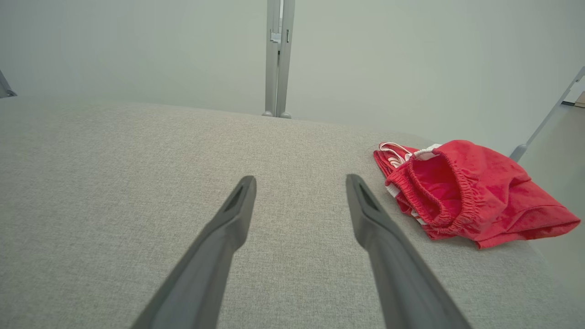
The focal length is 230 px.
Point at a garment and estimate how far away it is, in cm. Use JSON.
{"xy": [478, 207], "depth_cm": 25.0}
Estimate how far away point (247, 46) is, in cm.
64.3
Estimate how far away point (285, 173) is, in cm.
34.6
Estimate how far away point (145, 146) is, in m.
0.366
